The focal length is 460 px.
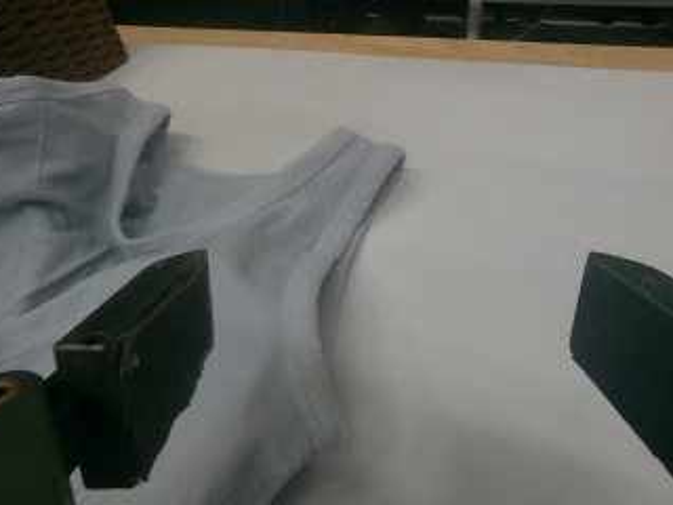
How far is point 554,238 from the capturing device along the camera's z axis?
243mm

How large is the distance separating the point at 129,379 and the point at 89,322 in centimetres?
1.1

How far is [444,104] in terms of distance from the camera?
356 millimetres

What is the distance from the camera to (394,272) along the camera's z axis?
9.51 inches

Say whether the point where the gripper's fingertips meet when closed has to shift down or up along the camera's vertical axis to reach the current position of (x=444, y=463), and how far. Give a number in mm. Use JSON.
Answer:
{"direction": "down", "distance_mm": 72}

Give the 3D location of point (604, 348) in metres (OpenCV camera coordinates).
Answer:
(0.050, 0.018, 0.084)

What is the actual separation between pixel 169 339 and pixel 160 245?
19.7 cm

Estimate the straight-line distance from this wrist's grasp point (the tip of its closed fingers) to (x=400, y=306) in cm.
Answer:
11.7

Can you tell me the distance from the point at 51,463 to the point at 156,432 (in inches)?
1.02

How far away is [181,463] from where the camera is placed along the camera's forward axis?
0.17 m

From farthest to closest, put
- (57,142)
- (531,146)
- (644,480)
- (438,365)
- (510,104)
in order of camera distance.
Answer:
(510,104) → (531,146) → (57,142) → (438,365) → (644,480)

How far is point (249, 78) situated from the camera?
0.43 meters

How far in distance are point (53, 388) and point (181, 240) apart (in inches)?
8.01

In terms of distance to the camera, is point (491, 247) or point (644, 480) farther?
point (491, 247)

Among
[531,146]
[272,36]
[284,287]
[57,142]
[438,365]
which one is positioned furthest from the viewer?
[272,36]

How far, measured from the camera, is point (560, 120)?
1.053ft

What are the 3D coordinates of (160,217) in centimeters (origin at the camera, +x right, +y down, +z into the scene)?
(-10.8, -2.1, 28.3)

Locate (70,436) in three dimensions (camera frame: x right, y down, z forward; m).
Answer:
(-0.038, 0.026, 0.066)

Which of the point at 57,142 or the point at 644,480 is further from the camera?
the point at 57,142

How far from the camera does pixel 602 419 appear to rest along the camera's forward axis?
0.17m

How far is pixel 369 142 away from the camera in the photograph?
30.9 cm

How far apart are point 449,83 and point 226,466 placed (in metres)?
0.33

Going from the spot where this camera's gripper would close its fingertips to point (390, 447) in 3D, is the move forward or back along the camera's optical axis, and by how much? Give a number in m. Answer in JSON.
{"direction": "forward", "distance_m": 0.067}

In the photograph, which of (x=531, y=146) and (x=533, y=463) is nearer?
(x=533, y=463)

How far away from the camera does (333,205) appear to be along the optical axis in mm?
283

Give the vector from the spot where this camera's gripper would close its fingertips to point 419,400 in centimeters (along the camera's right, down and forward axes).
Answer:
(2.4, 5.4, 7.8)

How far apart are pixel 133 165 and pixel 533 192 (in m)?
0.24
